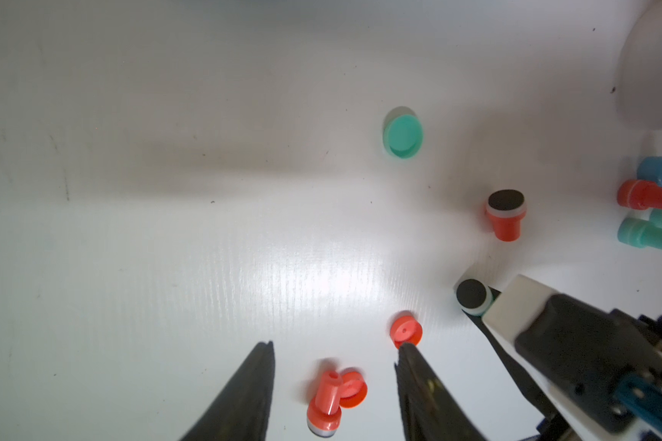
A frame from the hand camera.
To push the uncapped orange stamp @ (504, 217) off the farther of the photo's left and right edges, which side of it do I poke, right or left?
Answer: right
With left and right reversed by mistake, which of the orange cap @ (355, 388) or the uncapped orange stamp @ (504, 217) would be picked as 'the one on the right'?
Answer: the orange cap
